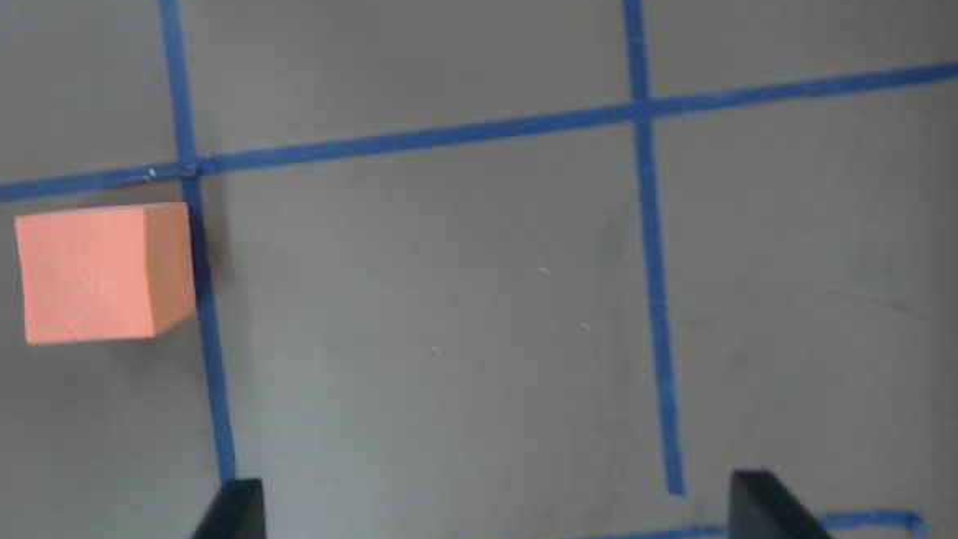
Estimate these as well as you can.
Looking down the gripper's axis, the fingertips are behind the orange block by 18.9 cm.
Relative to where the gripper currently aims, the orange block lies 16.4 cm to the left and 1.5 cm up.
